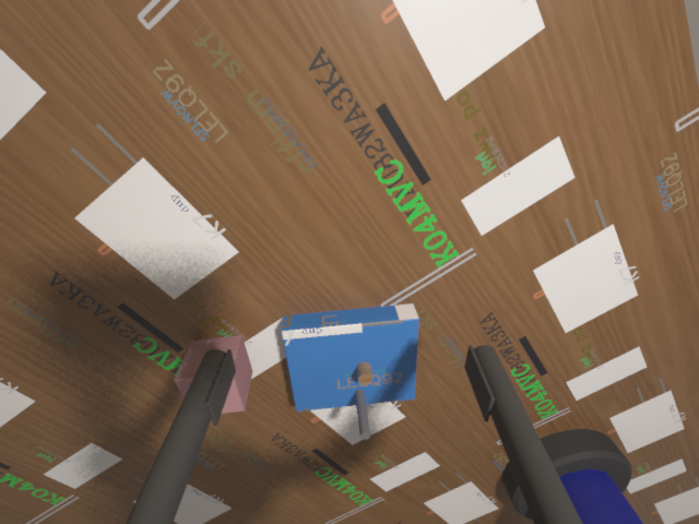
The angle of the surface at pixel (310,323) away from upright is 2 deg.
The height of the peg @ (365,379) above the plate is 0.3 inches.
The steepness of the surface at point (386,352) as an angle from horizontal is 0 deg.
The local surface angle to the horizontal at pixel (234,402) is 1 deg.
